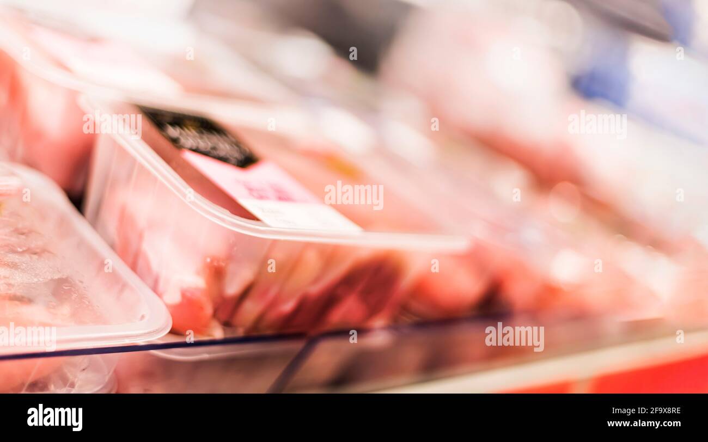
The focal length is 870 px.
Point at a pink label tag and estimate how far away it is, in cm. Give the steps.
Location: (270, 194)
Edge pixels: (181, 153), (360, 229)
Apparent span = √((360 − 181)² + (229 − 153)²) = 194 px
True span ≈ 9.1 cm
Distance from the camera = focal length × true span ÷ apparent span = 870 × 9.1 ÷ 194 = 40.8 cm
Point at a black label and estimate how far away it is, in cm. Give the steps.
Location: (200, 136)
Edge pixels: (139, 106), (255, 161)
Apparent span = √((255 − 139)² + (161 − 106)²) = 128 px
True span ≈ 6.2 cm
Distance from the camera = focal length × true span ÷ apparent span = 870 × 6.2 ÷ 128 = 42.1 cm
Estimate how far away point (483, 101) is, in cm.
54.1
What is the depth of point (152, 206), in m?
0.378
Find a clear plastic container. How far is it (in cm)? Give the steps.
Location: (248, 248)
Edge pixels: (86, 200), (486, 293)
Apparent span = √((486 − 86)² + (293 − 200)²) = 411 px
True span ≈ 18.1 cm
Distance from the camera = focal length × true span ÷ apparent span = 870 × 18.1 ÷ 411 = 38.3 cm
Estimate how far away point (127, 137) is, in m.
0.377
